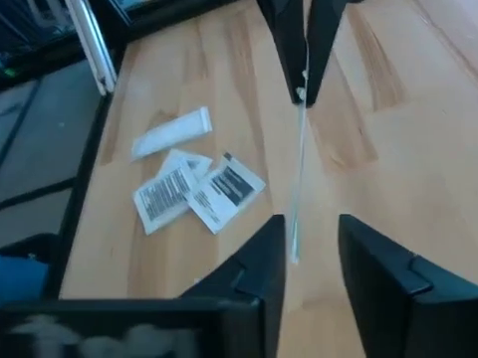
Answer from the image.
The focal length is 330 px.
Tell me how wide the white printed packet at (x=226, y=190) is. Answer: approx. 5.5 centimeters
In terms of distance to the camera, which is greater: the long narrow pale strip packet at (x=302, y=90) or the white printed packet at (x=226, y=190)? Answer: the white printed packet
